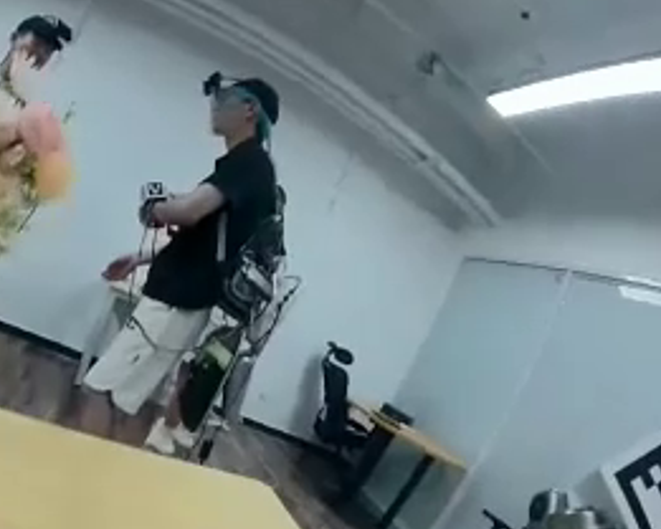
1. Which is the closer of the two, the surface at (302, 325) or the surface at (393, 388)?
(A) the surface at (302, 325) (B) the surface at (393, 388)
A
2. Quick one: depth of the surface at (92, 173)?
(A) 2.6 m (B) 1.4 m
A
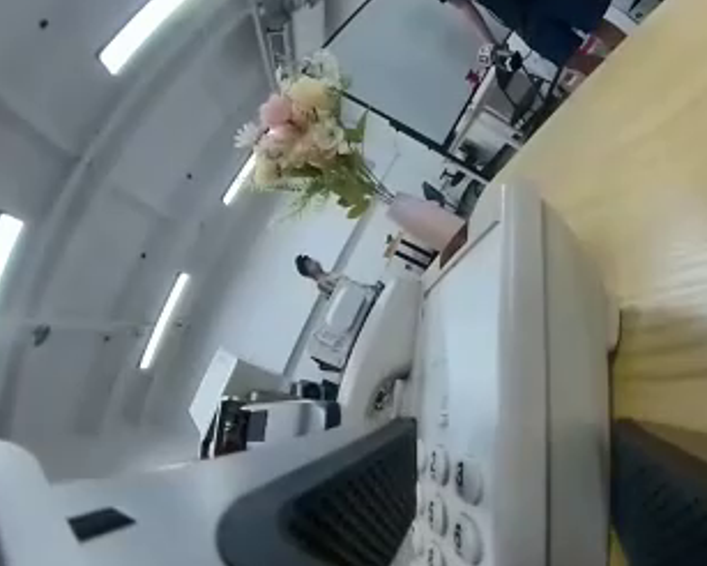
3. Which is the closer of the two, the surface at (701, 272) or the surface at (279, 203)?
(A) the surface at (701, 272) (B) the surface at (279, 203)
A
4. Quick one: depth of the surface at (249, 251)?
(A) 4.0 m (B) 1.8 m (C) 2.6 m (D) 5.9 m
D
